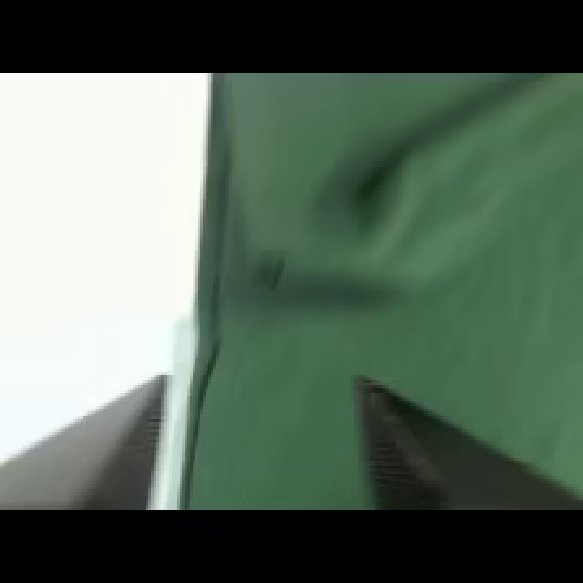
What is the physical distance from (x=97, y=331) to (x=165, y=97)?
97 millimetres

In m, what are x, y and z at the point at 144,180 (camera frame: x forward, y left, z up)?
(0.243, 0.049, 0.047)

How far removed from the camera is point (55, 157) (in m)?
0.228

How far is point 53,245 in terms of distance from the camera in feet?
0.782

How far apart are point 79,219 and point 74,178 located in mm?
16

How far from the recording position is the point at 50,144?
226mm

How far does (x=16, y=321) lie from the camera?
0.242 meters

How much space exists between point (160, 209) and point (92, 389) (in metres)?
0.082

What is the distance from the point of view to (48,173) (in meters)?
0.229

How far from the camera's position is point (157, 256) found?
25.5 centimetres

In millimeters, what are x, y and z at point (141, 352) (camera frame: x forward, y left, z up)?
(268, 56, -22)

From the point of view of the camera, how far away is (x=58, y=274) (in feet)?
0.796

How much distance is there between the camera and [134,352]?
0.266 metres

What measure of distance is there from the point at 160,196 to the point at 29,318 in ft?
0.229

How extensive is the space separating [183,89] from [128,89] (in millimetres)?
20

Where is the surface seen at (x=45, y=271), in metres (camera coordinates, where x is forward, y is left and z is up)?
(0.240, 0.087, 0.011)

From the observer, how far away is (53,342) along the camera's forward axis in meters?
0.252

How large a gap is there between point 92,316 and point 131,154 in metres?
0.067
